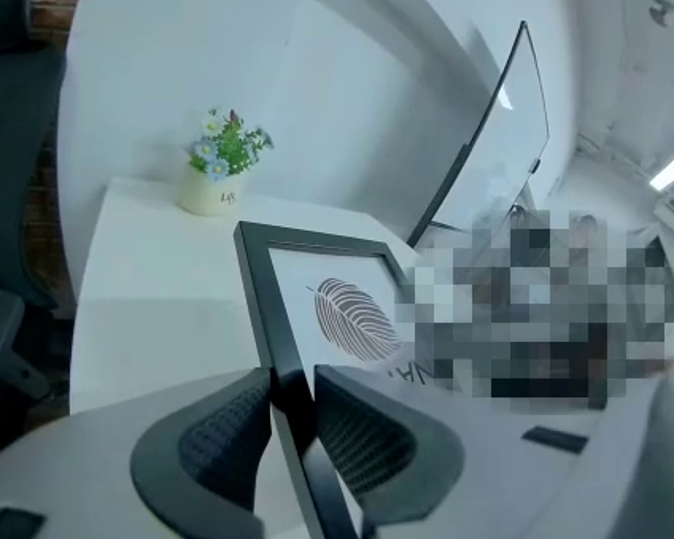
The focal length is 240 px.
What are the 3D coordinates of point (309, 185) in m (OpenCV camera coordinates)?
(-0.096, -0.311, 0.847)

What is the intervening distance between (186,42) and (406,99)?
33.42 inches

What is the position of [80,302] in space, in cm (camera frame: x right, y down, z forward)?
(-23.4, 3.7, 14.5)

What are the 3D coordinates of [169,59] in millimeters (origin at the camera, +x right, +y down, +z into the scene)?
(-280, -376, 266)

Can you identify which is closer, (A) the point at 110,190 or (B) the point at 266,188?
(A) the point at 110,190

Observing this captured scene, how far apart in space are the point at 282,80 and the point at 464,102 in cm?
100.8

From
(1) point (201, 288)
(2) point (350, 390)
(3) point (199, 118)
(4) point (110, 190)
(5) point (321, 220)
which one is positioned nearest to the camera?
(2) point (350, 390)

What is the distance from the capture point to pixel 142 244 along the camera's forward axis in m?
0.245

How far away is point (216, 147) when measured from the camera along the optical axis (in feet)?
0.975

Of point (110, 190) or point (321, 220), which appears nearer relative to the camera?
point (110, 190)

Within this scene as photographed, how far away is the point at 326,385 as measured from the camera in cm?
9.4

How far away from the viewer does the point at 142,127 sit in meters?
0.312

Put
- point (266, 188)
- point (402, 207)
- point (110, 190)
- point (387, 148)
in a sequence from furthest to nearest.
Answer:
point (402, 207) → point (387, 148) → point (266, 188) → point (110, 190)

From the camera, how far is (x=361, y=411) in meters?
0.077

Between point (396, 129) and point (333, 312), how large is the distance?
1022 millimetres

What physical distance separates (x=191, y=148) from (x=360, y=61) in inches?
26.67

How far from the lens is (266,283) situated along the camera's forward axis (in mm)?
123

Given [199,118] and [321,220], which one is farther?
[321,220]

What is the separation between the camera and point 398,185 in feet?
3.763

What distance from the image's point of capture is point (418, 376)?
0.152 metres

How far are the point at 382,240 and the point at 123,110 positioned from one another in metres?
0.706

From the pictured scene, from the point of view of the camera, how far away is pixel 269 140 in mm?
385

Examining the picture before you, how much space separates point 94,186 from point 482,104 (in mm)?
1656
